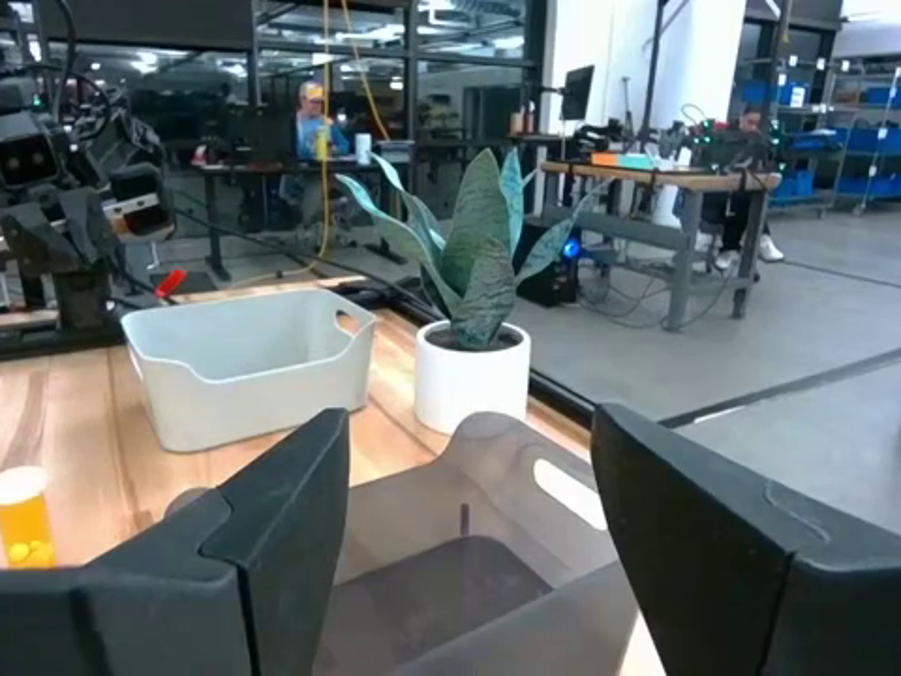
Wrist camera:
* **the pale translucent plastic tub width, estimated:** 17.8 centimeters
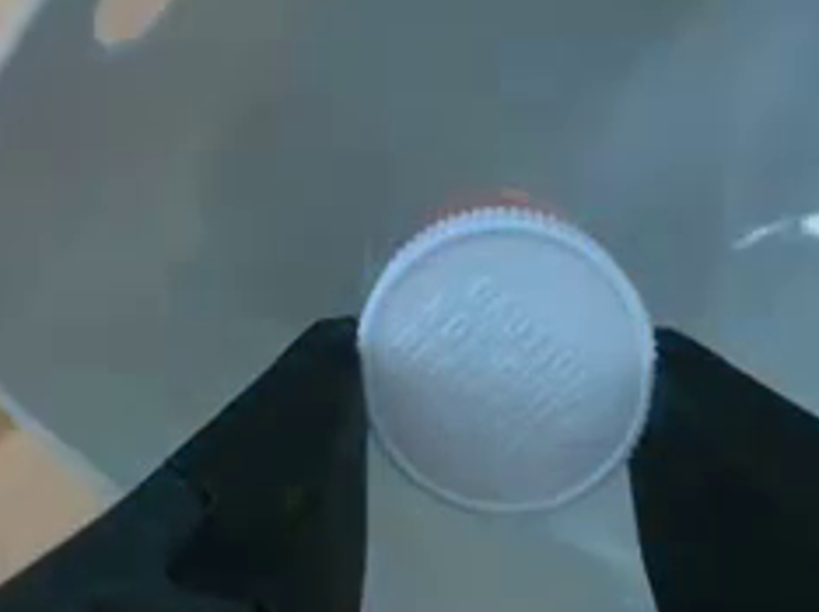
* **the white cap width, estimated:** 2.5 centimeters
